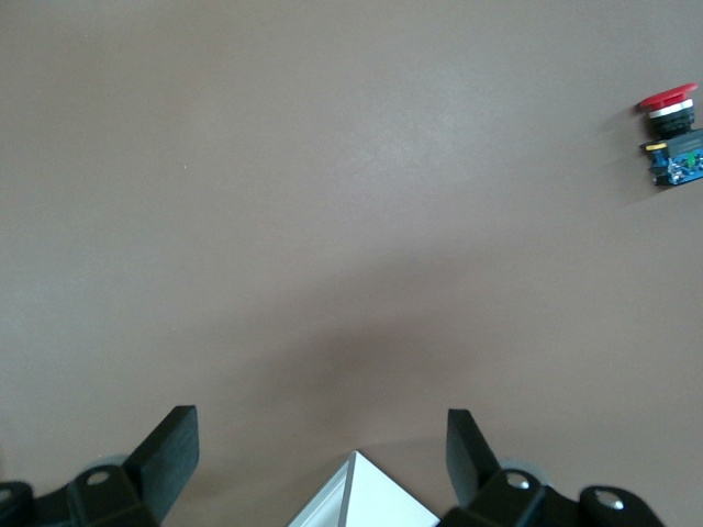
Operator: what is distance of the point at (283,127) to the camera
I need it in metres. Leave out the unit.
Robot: 0.401
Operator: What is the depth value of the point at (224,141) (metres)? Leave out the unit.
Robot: 0.408
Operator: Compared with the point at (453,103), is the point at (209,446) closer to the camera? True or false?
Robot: false
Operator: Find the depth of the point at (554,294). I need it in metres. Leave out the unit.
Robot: 0.399
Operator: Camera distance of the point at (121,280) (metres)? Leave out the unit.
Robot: 0.439
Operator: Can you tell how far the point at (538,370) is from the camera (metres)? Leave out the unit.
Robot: 0.411
